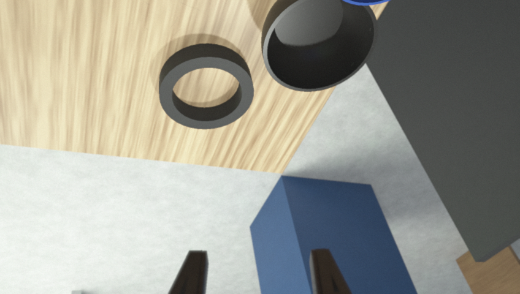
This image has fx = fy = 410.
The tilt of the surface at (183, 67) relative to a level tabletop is 0°.
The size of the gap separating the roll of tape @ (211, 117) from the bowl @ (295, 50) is 3 cm.
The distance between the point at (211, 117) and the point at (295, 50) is 12 cm.
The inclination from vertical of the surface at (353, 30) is 28°.
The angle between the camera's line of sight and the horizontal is 41°.
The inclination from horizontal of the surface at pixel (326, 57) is 61°.
